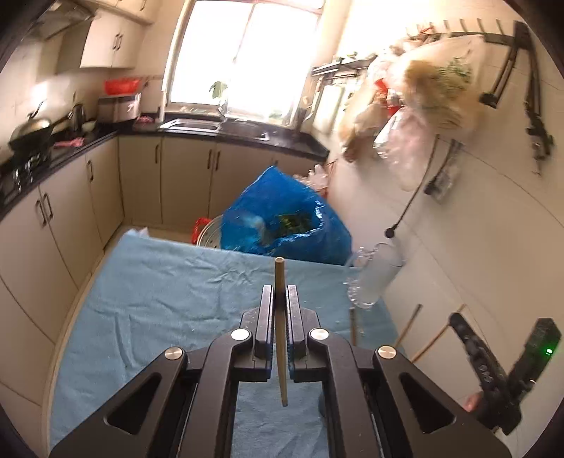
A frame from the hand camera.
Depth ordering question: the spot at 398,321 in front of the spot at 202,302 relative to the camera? No
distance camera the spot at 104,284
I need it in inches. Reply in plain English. In this image, the depth of the spot at 104,284 is roughly 13.3 inches.
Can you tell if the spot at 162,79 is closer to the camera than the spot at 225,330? No
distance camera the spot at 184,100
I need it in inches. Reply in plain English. In camera coordinates, the spot at 184,100 has a depth of 60.2 inches.
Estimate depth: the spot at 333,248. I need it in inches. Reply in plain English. In camera coordinates, the spot at 333,248 has a depth of 28.0 inches.
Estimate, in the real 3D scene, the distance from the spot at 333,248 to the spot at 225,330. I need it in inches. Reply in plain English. The distance from the spot at 333,248 to the spot at 225,330 is 18.3 inches.
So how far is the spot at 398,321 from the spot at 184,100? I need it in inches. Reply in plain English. The distance from the spot at 398,321 to the spot at 184,100 is 85.0 inches.
